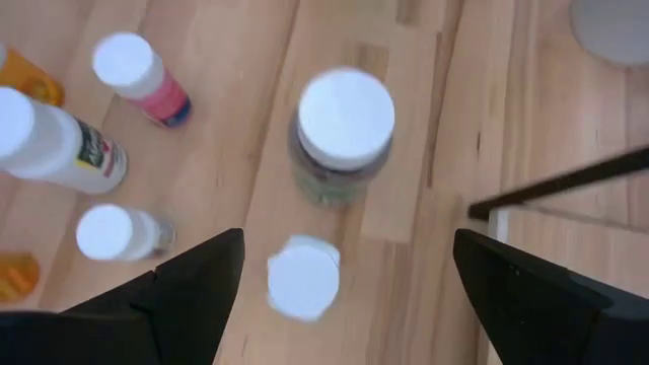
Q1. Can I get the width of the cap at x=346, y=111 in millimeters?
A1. 48 millimetres

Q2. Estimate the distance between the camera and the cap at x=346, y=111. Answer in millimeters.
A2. 166 millimetres

